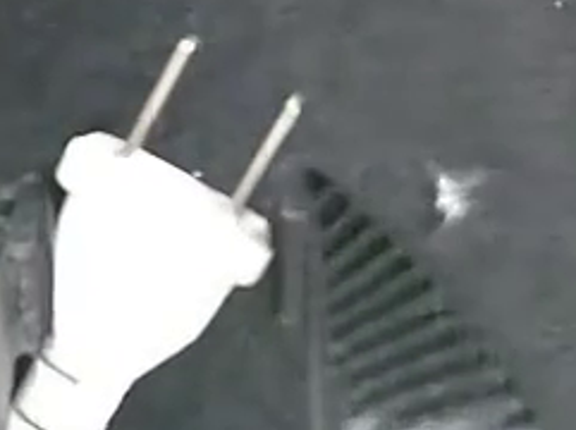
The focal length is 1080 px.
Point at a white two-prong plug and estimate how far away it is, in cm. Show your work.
Position in the image: (156, 247)
Opposite edges: (53, 255), (231, 290)
Size in pixels = sqrt((231 - 53)**2 + (290 - 255)**2) = 181 px
Physical size ~ 2.0 cm
Distance from the camera = focal length * physical size / size in pixels = 1080 * 2.0 / 181 = 11.9 cm
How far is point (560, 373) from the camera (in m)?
0.15
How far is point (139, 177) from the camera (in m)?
0.12
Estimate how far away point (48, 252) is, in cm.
11.6
